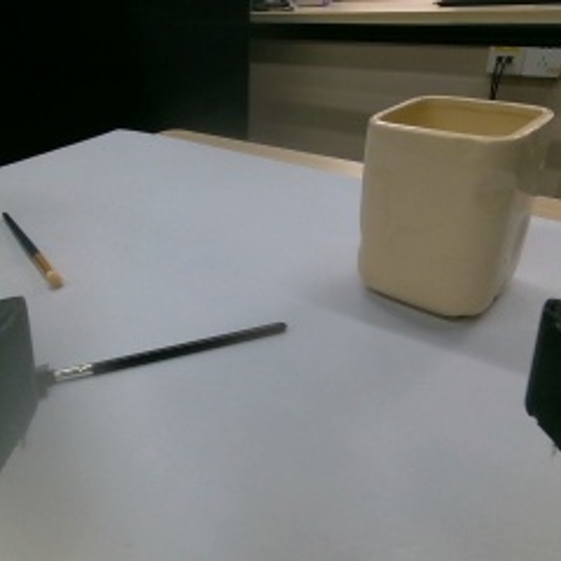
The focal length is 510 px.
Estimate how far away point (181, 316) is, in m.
0.324
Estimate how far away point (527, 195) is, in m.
0.278
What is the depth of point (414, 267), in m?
0.296
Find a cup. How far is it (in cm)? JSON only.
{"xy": [454, 148], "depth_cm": 25.1}
